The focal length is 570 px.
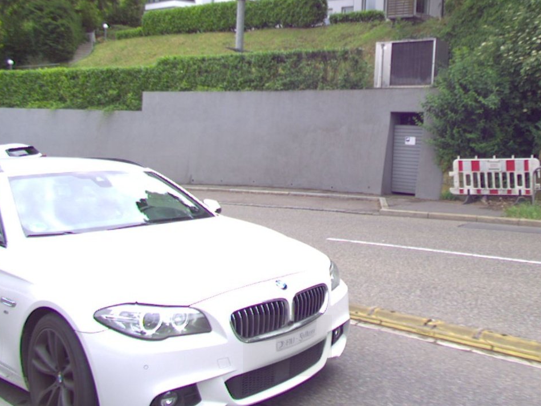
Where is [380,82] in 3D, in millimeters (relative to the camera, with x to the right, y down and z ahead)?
(3689, -3913, 18538)

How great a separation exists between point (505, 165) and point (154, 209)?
9605 millimetres

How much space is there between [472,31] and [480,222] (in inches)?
309

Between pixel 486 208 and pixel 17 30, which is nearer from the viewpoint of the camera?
pixel 486 208

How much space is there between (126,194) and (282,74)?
1430 cm

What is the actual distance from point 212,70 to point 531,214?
42.6ft

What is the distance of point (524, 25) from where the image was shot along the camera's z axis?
12.7 m

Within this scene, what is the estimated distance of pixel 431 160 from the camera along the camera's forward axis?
1407 cm

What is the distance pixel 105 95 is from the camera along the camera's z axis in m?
23.5

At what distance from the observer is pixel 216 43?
95.0 feet

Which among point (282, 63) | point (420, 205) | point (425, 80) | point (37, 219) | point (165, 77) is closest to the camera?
point (37, 219)

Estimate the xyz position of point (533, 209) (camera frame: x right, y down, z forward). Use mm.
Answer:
(5151, 147, 10662)

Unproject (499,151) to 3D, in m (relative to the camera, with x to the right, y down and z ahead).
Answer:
(5.62, -1.20, 13.35)

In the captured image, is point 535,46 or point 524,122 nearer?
point 535,46

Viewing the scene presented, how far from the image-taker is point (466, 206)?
12353mm

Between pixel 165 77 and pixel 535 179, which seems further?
pixel 165 77

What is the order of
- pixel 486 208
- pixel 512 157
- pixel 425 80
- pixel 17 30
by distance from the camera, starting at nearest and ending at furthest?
pixel 486 208, pixel 512 157, pixel 425 80, pixel 17 30

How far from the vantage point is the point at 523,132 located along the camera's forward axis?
14041 millimetres

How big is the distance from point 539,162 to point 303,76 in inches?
326

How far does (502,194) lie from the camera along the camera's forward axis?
1254cm

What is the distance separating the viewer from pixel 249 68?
19.4 m

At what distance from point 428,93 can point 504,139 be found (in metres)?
2.19

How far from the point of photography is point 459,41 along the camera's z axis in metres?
16.3
